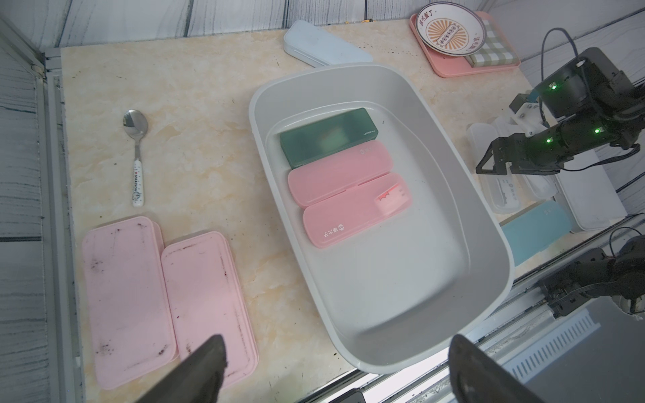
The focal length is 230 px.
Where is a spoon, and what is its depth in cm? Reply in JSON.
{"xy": [135, 123], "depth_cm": 39.6}
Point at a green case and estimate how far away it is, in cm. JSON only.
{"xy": [323, 137], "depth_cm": 43.2}
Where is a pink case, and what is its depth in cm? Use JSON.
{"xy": [357, 209], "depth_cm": 40.5}
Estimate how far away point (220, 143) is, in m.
0.422
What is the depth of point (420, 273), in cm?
40.3
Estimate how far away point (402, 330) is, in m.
0.351
